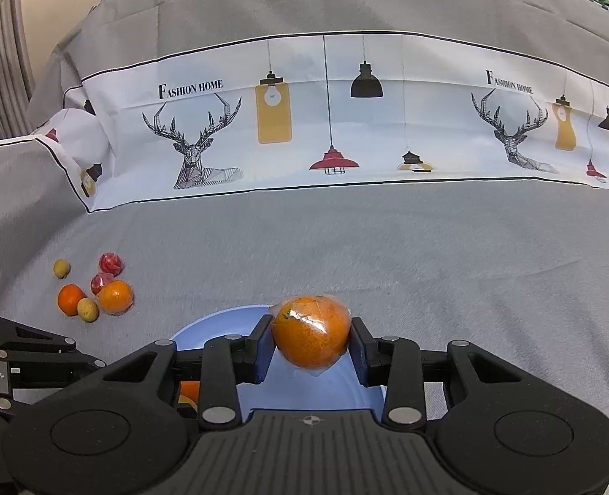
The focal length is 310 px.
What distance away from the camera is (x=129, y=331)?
0.290 meters

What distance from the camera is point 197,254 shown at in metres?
0.376

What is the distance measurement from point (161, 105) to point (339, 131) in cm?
34.2

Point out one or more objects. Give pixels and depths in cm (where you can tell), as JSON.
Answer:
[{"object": "grey cloth", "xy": [400, 241], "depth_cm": 36.3}, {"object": "white band", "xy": [358, 114]}]

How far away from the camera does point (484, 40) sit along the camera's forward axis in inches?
16.79

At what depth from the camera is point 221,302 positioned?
12.54 inches

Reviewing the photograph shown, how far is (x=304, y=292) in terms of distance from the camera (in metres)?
0.320

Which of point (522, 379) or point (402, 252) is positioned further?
point (402, 252)

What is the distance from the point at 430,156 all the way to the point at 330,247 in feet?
0.952

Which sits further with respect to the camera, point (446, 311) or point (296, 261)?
point (296, 261)

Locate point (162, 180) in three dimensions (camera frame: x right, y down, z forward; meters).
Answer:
(-0.260, -0.123, 0.528)

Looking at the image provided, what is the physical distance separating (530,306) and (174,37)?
27.49 inches

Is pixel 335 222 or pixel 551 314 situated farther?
pixel 335 222

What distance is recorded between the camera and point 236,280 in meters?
0.340

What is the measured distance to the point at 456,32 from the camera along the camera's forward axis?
0.428 m

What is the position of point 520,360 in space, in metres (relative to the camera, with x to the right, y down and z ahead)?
(0.195, 0.102, 0.224)

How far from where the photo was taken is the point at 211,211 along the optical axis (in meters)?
0.443

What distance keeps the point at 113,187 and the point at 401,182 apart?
52.7 centimetres
